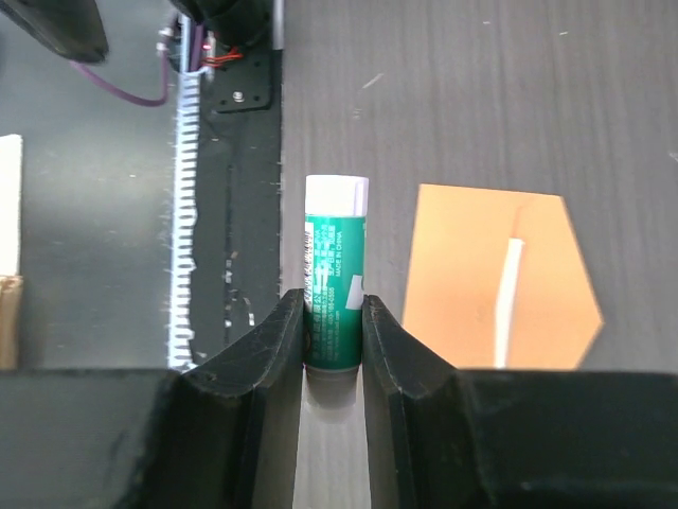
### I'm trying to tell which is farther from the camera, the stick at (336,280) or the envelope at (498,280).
envelope

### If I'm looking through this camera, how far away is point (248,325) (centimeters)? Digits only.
43.5

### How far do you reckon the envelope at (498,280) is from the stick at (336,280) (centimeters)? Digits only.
29.7

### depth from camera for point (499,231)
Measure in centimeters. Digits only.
38.6

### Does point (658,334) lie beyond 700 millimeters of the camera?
nope

